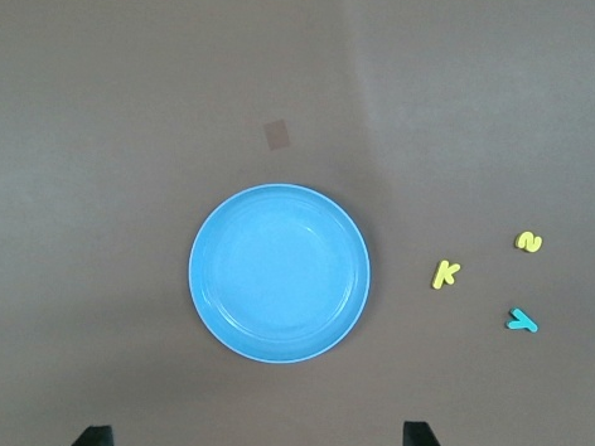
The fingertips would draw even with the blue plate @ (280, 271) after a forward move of 15.3 inches.
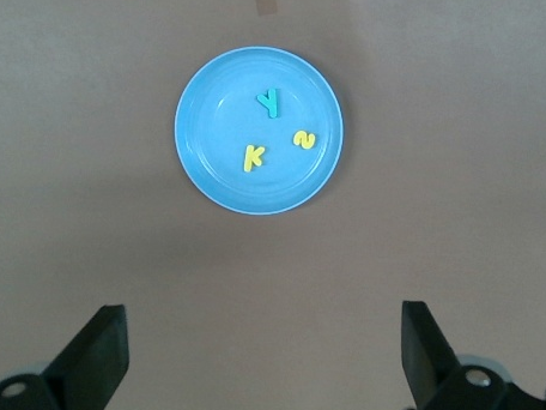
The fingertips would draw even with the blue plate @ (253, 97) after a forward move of 15.8 inches.
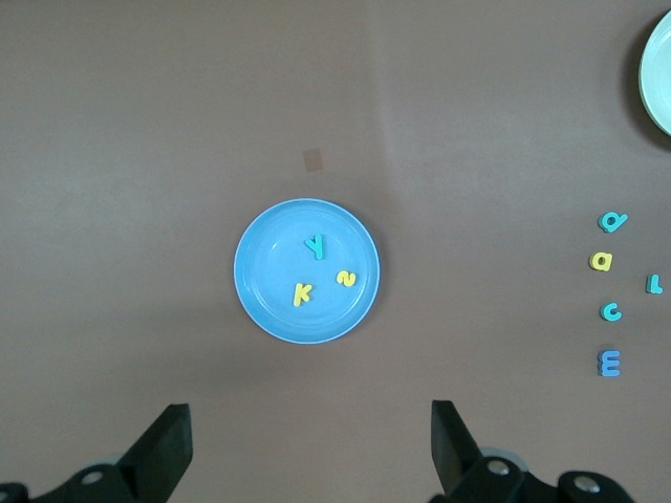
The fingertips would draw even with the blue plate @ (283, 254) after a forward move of 16.0 inches.
